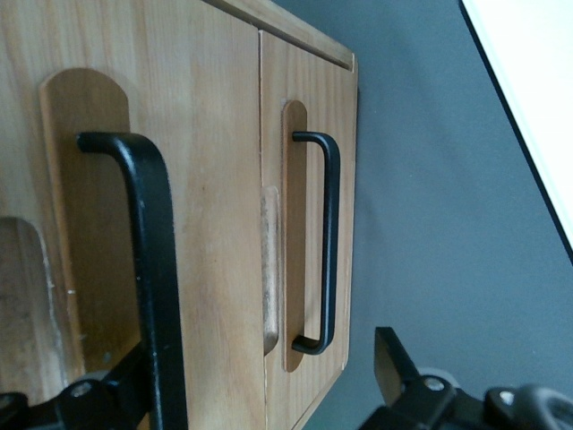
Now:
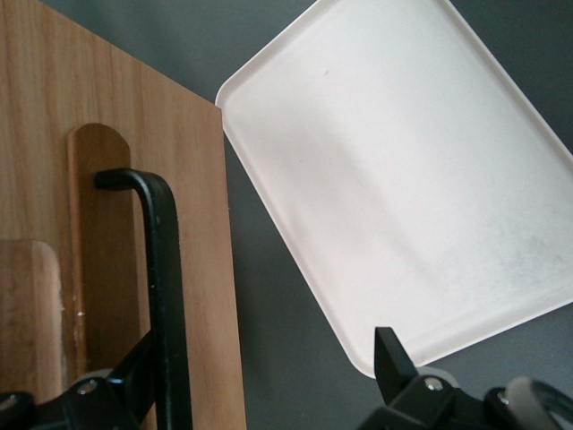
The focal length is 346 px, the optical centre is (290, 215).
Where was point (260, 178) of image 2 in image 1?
[518, 93]
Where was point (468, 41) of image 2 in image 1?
out of view
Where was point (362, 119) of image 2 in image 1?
out of view
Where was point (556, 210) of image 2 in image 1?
out of view
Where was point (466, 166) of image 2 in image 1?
out of view
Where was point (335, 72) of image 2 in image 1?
out of view
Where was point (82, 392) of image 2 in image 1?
on the gripper
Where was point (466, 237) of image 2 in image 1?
out of view
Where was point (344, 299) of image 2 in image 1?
out of view
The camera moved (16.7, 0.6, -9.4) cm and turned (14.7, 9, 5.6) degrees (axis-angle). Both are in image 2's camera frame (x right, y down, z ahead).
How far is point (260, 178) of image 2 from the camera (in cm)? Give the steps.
Match in image 1: (518, 93)
Lens distortion: small
Without the rotation = (518, 93) rotated by (-14.7, -9, -5.6) degrees = (430, 176)
Shift in x = 430 − 260 = 170 px
Pixels from centre = 430 − 290 = 140 px
Depth = (focal length × move right − pixels from centre × move ahead) ÷ shift = (346 × 16.7 − 140 × (-9.4)) ÷ 170 = (5778.2 − (-1316)) ÷ 170 = 7094.2 ÷ 170 = 41.7 cm
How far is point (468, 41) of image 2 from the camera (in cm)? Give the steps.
Match in image 1: out of view, so can't triangulate
Depth by eye ≈ 33.1 cm
